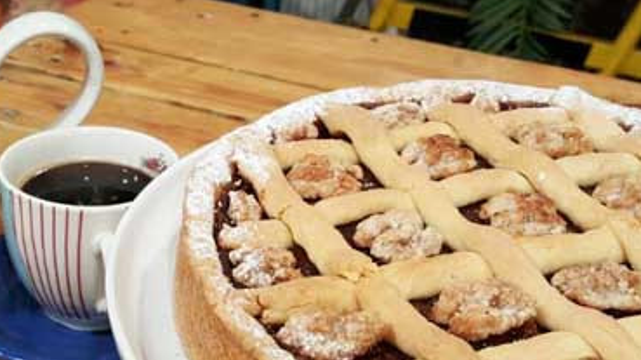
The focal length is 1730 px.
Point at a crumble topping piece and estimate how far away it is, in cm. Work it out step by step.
Location: (330, 334)
Opposite edges: (277, 336), (386, 334)
Span in the image = √((386 - 277)² + (336 - 334)²) = 109 px
True span ≈ 4.7 cm
Distance = focal length × true span / span in the image = 1730 × 4.7 / 109 = 74.6 cm
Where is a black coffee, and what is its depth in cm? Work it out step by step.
Location: (87, 183)
Opposite edges: (23, 185), (151, 180)
Span in the image = √((151 - 23)² + (185 - 180)²) = 128 px
True span ≈ 6.9 cm
Distance = focal length × true span / span in the image = 1730 × 6.9 / 128 = 93.3 cm
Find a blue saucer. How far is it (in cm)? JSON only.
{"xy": [18, 319], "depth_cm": 92.4}
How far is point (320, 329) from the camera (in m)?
0.74
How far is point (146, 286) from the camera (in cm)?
82.9
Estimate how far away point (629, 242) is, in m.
0.80
